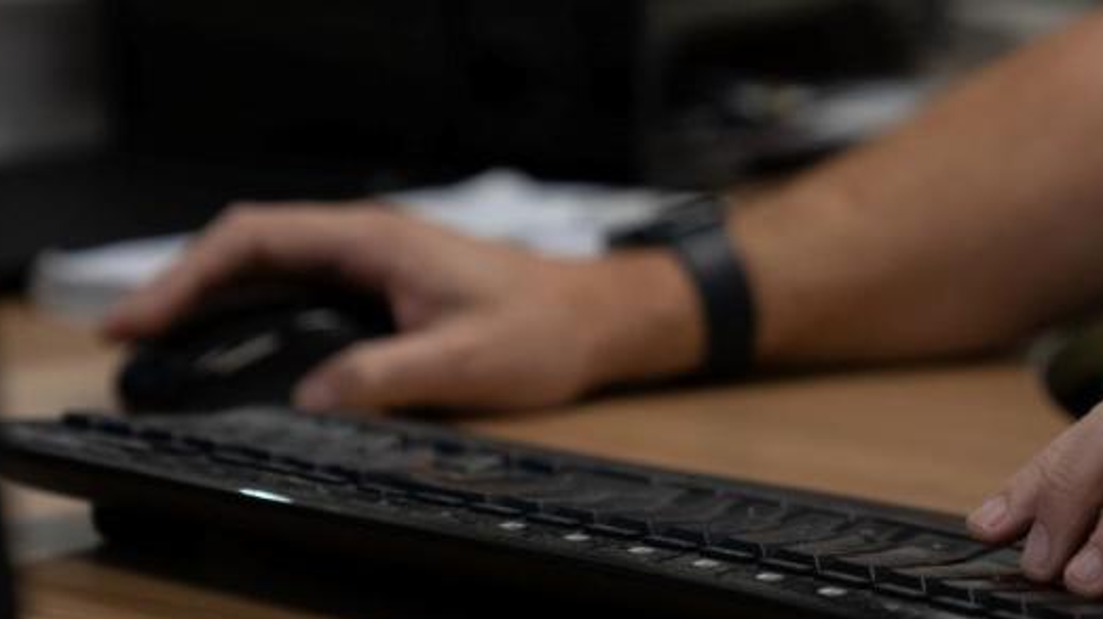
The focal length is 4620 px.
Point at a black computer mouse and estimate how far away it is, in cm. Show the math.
Pixel: (248, 345)
Endpoints: (119, 389), (387, 301)
Apparent size = sqrt((387 - 119)^2 + (389 - 301)^2) = 282 px
Physical size ≈ 8.7 cm
Depth = focal length * physical size / apparent size = 4620 * 8.7 / 282 = 142.5 cm
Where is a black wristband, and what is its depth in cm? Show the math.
Pixel: (721, 298)
Endpoints: (704, 229), (736, 374)
Apparent size = sqrt((736 - 704)^2 + (374 - 229)^2) = 148 px
Physical size ≈ 4.8 cm
Depth = focal length * physical size / apparent size = 4620 * 4.8 / 148 = 149.8 cm
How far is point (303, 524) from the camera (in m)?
1.16
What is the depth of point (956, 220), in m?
1.53
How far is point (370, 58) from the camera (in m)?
1.91
